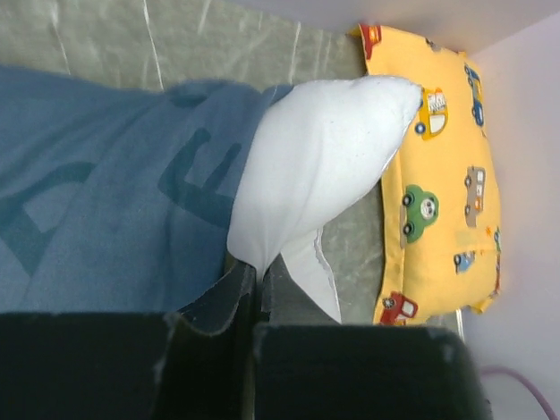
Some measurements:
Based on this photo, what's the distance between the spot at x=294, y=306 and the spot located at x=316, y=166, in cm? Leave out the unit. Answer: 8.3
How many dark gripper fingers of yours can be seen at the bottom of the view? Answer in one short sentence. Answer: Two gripper fingers can be seen.
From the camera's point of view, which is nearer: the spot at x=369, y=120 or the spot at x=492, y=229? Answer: spot at x=369, y=120
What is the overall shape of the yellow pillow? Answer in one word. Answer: Rectangular
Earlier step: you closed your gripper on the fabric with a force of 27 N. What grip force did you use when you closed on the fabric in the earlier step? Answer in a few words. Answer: A force of 27 N
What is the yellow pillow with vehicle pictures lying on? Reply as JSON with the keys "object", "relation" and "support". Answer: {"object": "yellow pillow", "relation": "on", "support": "grey patterned sheet"}
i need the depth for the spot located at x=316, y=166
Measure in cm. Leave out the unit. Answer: 15.5
